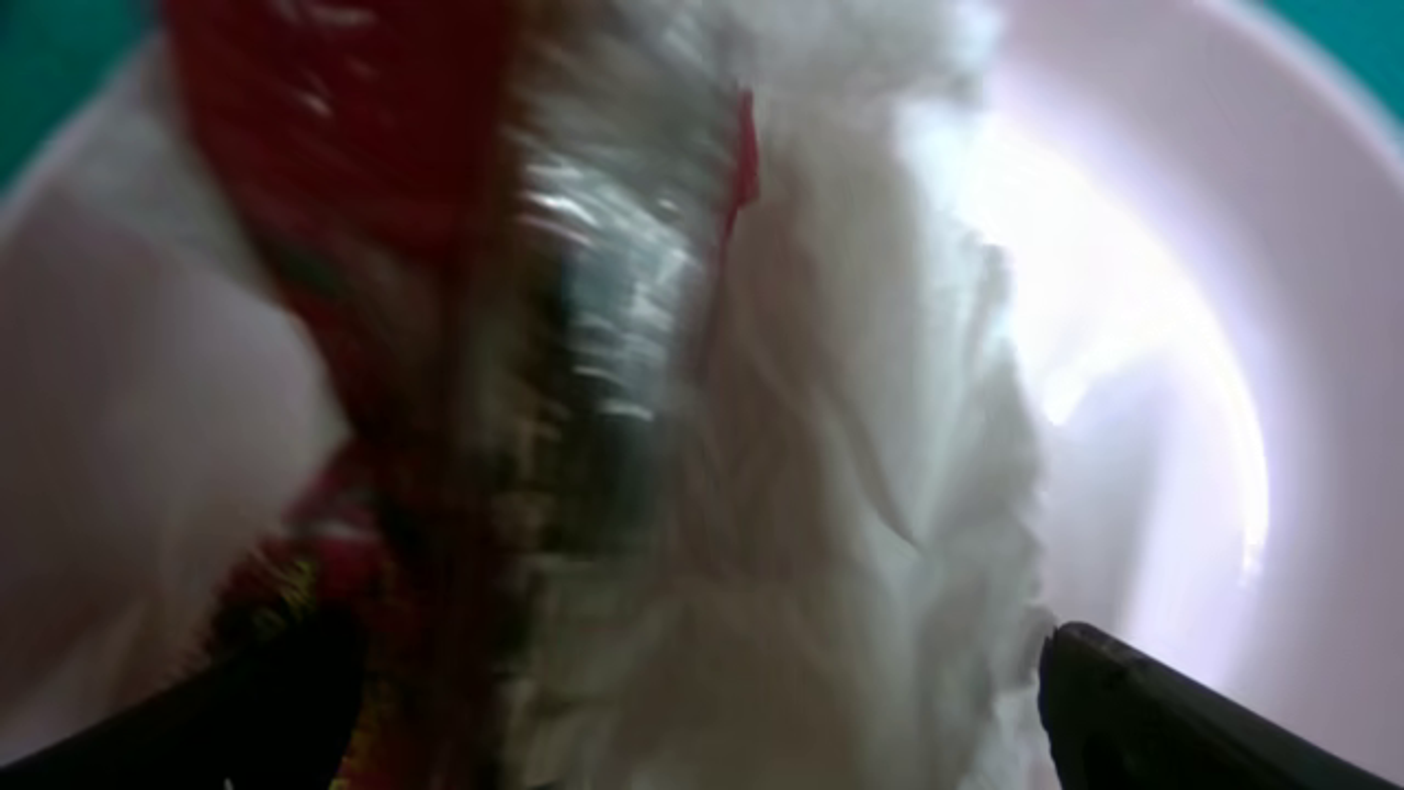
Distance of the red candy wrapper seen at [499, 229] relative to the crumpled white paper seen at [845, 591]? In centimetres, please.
About 7.3 cm, straight-line.
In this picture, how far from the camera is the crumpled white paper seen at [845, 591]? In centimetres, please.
Maybe 11.0 cm.
